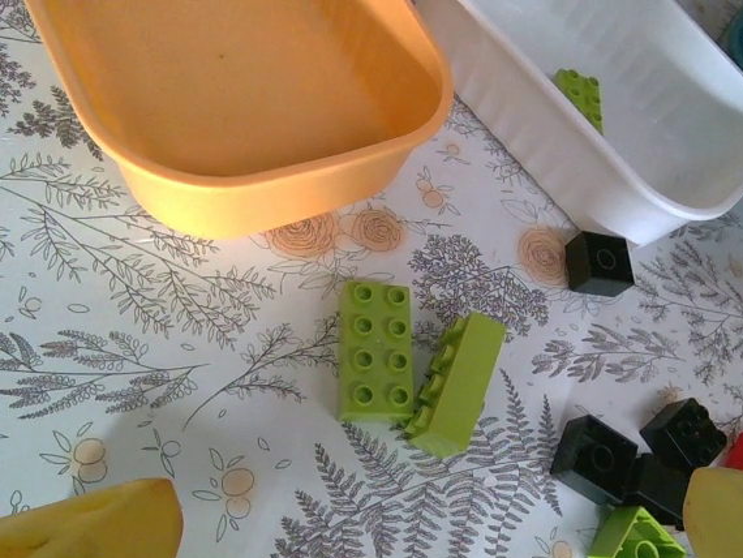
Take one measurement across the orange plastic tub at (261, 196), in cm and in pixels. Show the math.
Real size: about 14.6 cm
Opposite edges: (80, 119), (445, 119)
Size in the image = 445 - 80 = 365 px
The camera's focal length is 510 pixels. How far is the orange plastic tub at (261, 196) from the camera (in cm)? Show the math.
Distance = focal length * real size / size in the image = 510 * 14.6 / 365 = 20.4 cm
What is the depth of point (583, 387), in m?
0.285
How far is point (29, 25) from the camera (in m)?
0.257
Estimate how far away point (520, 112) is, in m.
0.297
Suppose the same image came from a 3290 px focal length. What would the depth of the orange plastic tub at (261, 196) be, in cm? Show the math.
Distance = focal length * real size / size in the image = 3290 * 14.6 / 365 = 131.6 cm
